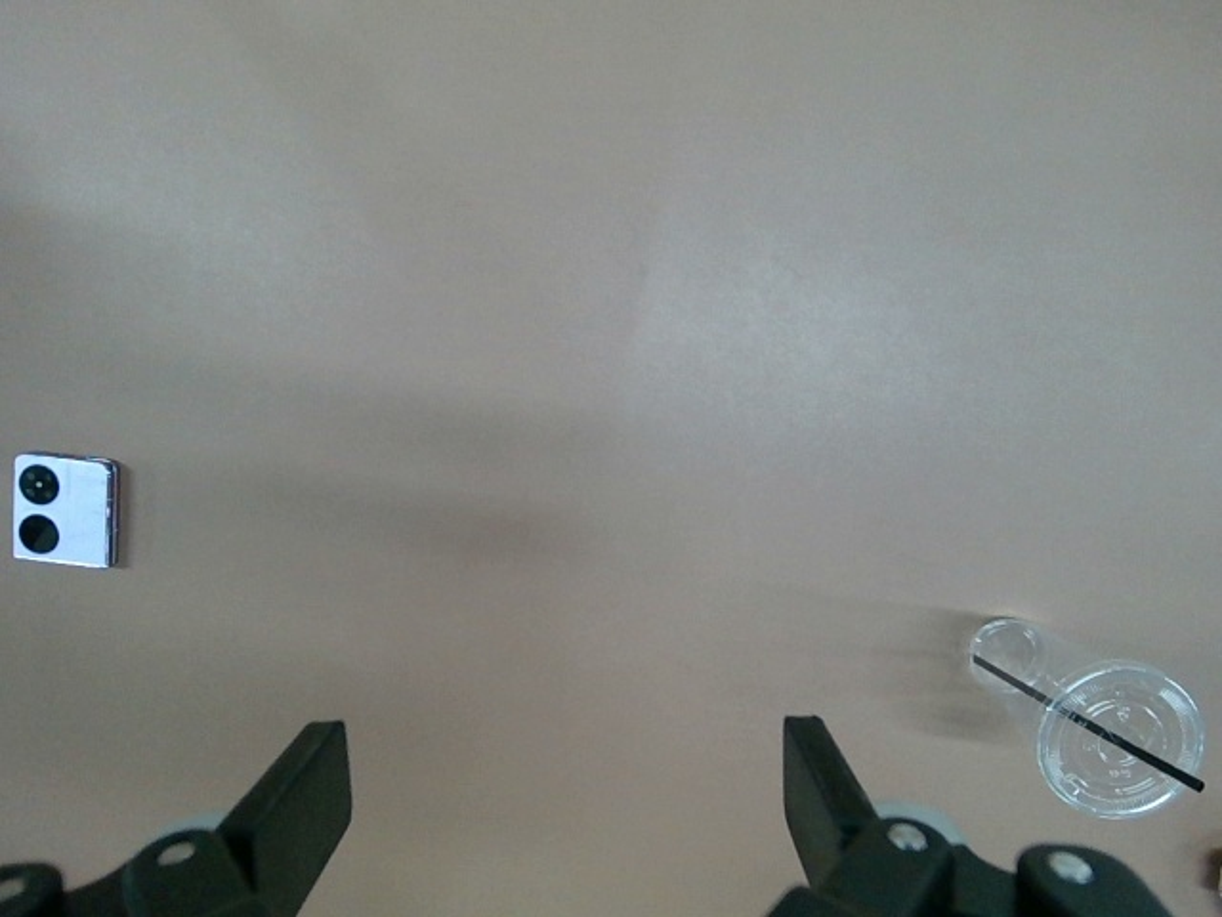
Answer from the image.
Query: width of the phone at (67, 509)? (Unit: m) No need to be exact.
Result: 0.08 m
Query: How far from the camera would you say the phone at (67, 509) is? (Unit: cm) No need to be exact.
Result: 57 cm
